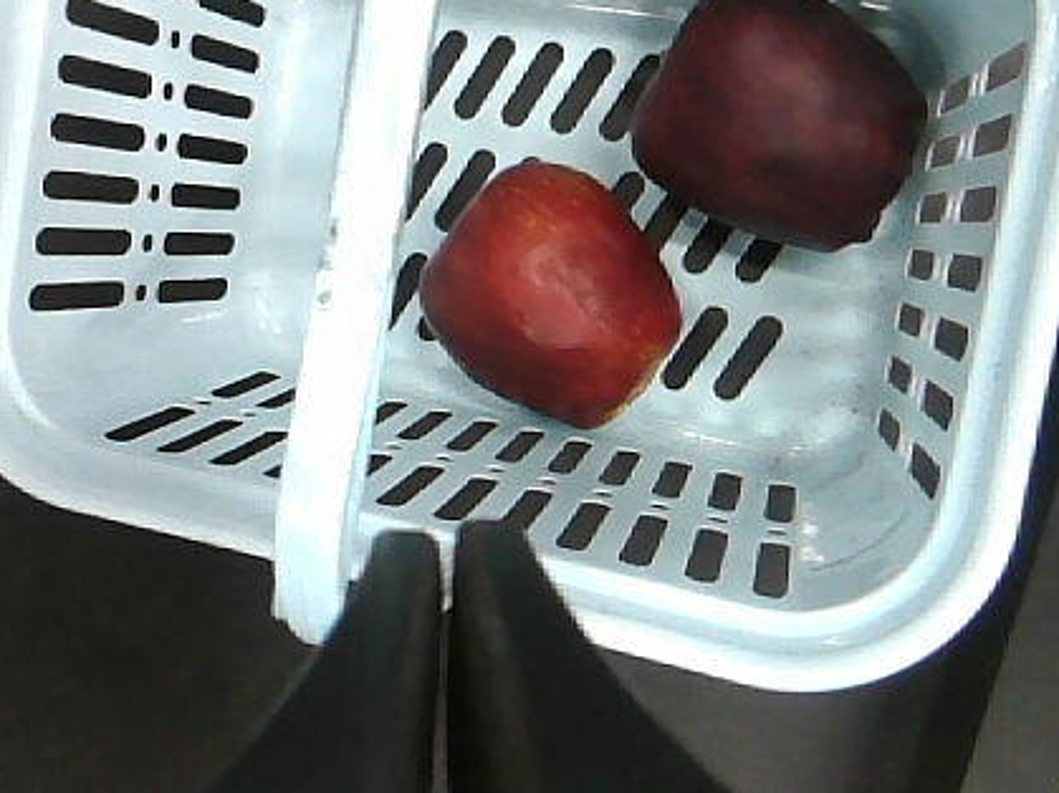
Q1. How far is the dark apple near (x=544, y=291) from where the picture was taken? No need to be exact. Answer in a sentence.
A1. From the lens, the dark apple near (x=544, y=291) is about 363mm away.

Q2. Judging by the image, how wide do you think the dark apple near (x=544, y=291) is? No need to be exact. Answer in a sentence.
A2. The dark apple near (x=544, y=291) is approximately 75mm in width.

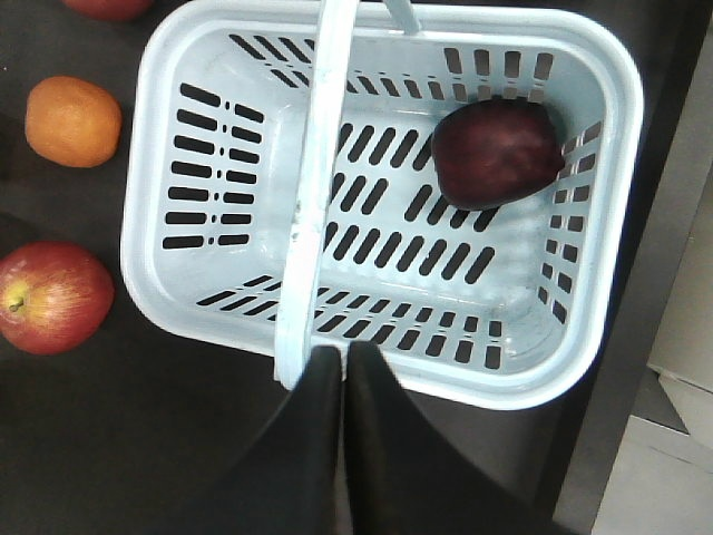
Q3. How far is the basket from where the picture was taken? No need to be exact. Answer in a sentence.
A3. From the lens, the basket is about 445mm away.

